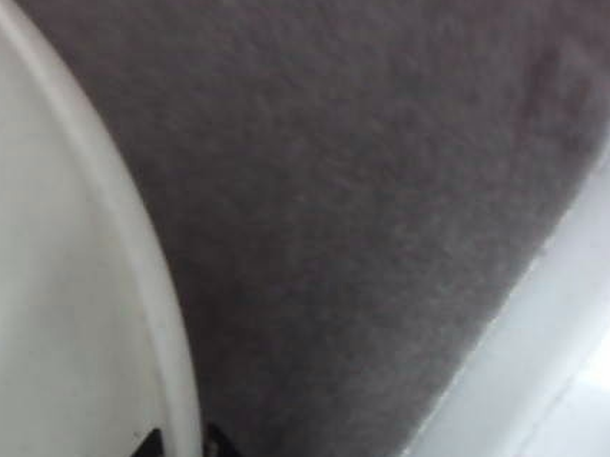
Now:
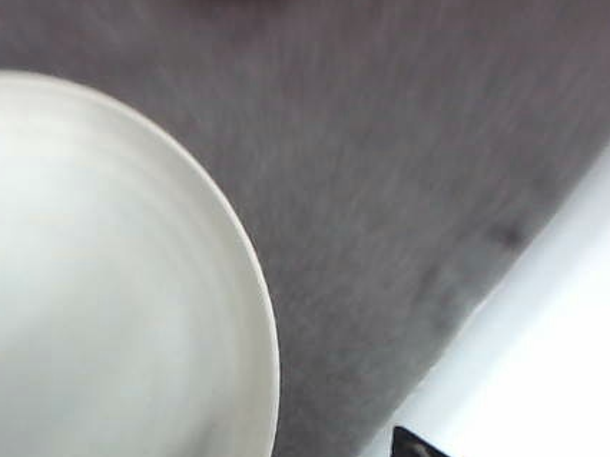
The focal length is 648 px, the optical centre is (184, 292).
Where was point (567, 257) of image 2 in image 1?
out of view
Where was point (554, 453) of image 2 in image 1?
out of view
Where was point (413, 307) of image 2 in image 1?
[520, 126]
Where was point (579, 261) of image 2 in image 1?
out of view
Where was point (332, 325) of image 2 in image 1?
[395, 182]
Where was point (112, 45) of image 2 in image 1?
out of view
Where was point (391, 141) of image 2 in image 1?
out of view
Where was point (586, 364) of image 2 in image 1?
out of view
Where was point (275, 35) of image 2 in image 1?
out of view
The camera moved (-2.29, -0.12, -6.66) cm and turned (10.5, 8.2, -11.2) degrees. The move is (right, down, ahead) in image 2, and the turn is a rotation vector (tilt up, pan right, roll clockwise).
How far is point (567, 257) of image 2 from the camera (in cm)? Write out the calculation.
Match in image 1: out of view, so can't triangulate
Estimated depth ≈ 20.2 cm
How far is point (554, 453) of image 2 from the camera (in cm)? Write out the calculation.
Match in image 1: out of view, so can't triangulate
Estimated depth ≈ 19.8 cm
